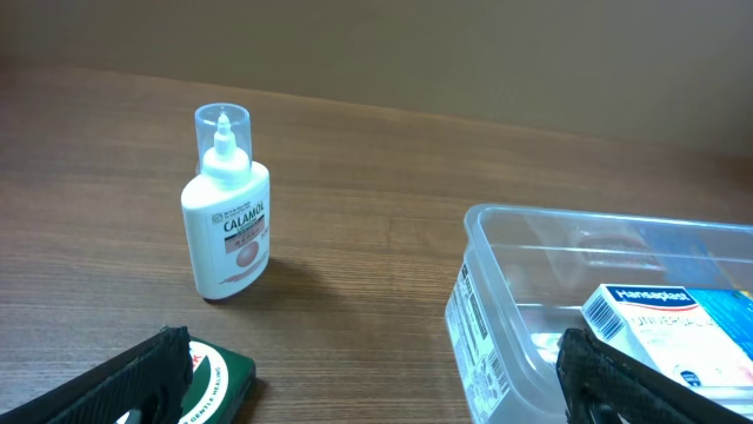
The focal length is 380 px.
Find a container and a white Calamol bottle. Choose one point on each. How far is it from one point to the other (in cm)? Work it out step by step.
Container: at (542, 254), depth ≈ 29.0 cm
White Calamol bottle: at (226, 194), depth ≈ 22.9 cm
Difference across the image ≈ 22.1 cm
Depth difference = 29.0 − 22.9 = 6.1 cm
Straight-line distance = √(difference across the image² + depth difference²) = √(22.1² + 6.1²) = 22.9 cm
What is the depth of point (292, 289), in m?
0.300
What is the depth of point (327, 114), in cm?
54.4
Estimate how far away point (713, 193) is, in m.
0.552
